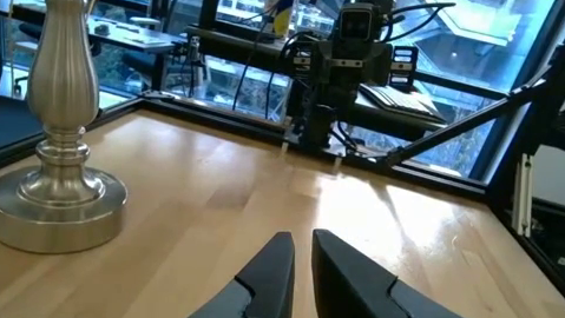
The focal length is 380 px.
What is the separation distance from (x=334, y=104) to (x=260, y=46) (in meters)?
0.423

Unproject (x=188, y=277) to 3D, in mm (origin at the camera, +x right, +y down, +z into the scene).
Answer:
(-89, 111, 348)

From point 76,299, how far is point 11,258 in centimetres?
7.6

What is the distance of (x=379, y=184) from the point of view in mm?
722

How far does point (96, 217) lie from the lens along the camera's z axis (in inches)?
13.59

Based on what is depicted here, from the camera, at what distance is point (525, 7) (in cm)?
325.4

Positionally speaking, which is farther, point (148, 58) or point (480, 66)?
point (480, 66)

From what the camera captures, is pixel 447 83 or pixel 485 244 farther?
pixel 447 83

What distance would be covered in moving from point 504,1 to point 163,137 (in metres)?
3.506

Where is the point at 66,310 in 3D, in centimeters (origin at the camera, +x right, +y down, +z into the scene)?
(-16.6, 11.6, 27.5)

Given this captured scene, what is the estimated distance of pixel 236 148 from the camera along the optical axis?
2.313 feet

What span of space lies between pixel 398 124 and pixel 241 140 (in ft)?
1.607

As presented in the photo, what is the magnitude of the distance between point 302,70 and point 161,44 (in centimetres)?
173.4

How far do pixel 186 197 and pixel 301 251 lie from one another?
165 millimetres

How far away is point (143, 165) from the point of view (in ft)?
1.778

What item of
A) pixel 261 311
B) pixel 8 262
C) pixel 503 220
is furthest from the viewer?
pixel 503 220

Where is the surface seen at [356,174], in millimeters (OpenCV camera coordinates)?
(140, 31, 738)

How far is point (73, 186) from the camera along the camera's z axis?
353 mm

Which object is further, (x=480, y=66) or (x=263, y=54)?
(x=480, y=66)

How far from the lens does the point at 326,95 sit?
0.727m

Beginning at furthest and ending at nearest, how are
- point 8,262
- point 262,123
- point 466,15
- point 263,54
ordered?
point 466,15 → point 263,54 → point 262,123 → point 8,262

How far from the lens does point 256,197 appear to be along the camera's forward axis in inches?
21.39

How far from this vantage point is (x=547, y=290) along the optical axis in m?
0.514
